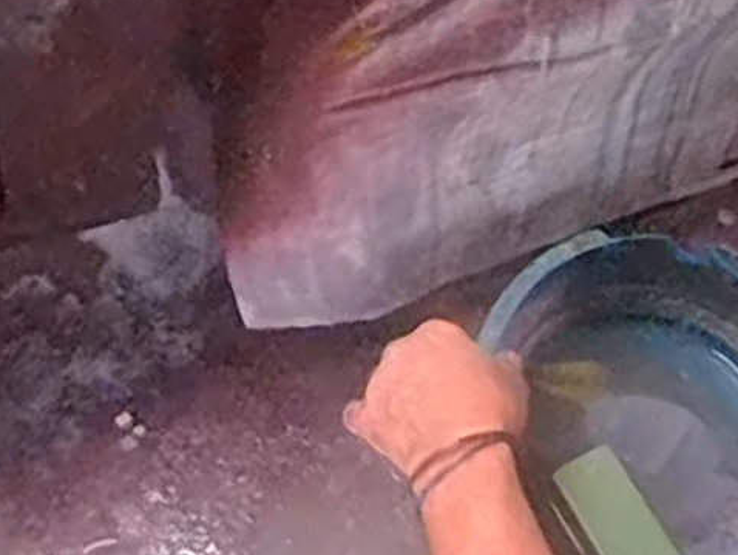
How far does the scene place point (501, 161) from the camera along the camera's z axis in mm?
755

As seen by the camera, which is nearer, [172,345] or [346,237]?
[346,237]

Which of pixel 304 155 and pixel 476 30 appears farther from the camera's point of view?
pixel 304 155

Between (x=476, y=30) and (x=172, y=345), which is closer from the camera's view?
(x=476, y=30)

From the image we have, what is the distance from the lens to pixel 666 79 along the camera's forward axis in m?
0.74

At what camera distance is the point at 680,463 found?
0.75 meters

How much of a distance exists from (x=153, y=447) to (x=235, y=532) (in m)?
0.11

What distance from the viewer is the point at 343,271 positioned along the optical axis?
2.600 ft

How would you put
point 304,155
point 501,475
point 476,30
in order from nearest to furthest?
1. point 501,475
2. point 476,30
3. point 304,155

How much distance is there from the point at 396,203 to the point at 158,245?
13.08 inches

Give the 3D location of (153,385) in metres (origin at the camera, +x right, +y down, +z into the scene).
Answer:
(-0.191, 0.096, 0.930)

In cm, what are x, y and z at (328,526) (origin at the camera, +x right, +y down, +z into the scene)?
(-3.4, 20.7, 86.1)

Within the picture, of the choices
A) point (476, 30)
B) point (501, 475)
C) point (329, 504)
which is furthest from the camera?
point (329, 504)

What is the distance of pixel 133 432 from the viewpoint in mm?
911

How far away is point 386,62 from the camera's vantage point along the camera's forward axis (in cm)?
60.1

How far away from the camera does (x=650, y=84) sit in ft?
2.44

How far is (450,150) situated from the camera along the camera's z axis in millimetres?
709

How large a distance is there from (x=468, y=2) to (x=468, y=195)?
218mm

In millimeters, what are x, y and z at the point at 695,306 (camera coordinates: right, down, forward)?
(238, 21, 745)

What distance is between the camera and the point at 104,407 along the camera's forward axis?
0.92 meters

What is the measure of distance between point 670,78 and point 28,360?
0.60m

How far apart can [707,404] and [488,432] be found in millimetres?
283

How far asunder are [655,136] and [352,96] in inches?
11.48
